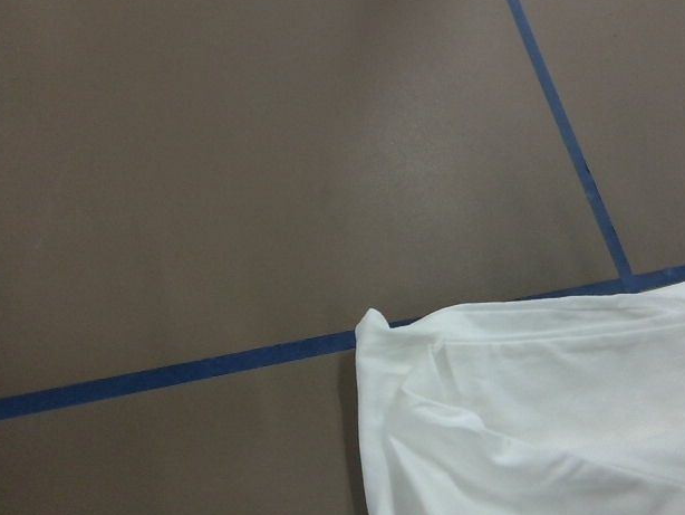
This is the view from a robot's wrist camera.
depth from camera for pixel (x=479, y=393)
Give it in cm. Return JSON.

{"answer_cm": 27.7}

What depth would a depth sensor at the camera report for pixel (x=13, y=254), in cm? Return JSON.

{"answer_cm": 27.1}

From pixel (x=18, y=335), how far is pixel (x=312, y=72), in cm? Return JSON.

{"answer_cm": 22.8}

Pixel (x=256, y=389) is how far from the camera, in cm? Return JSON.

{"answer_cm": 26.6}

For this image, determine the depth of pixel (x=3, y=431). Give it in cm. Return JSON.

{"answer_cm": 24.3}

